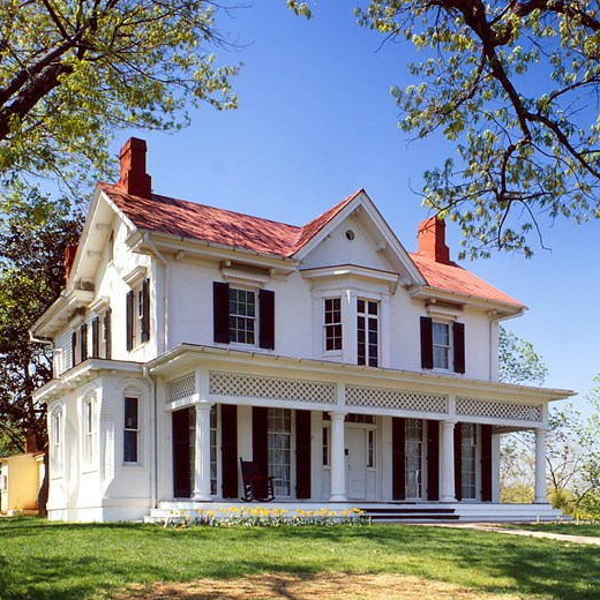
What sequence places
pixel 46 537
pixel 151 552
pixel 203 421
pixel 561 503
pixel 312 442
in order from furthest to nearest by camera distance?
pixel 561 503
pixel 312 442
pixel 203 421
pixel 46 537
pixel 151 552

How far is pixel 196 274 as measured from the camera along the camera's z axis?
19.9 m

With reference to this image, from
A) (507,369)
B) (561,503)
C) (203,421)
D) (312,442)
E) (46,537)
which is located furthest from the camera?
(507,369)

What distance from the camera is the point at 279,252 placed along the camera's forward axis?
2128 centimetres

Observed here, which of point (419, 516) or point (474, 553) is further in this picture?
point (419, 516)

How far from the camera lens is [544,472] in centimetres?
2363

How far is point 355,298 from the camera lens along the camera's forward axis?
21.8m

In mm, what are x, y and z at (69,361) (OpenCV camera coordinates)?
(-7633, 2050, 27065)

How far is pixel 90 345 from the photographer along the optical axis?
24228 mm

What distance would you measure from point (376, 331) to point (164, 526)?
28.9ft

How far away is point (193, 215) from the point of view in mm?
21647

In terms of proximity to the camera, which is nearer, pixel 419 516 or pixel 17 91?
pixel 17 91

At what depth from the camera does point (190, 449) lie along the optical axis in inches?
767

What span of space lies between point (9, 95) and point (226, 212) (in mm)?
12087

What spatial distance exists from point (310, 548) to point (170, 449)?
7928mm

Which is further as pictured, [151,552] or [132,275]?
[132,275]

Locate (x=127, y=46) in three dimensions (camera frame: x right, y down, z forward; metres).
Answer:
(-2.63, -3.87, 12.53)

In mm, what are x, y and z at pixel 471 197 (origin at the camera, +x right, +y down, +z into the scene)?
(2372, -1412, 11251)

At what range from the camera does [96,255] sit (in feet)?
77.4

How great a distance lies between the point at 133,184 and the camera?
2178 centimetres

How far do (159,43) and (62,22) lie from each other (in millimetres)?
1762

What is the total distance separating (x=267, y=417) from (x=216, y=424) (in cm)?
142

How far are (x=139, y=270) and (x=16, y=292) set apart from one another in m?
10.7
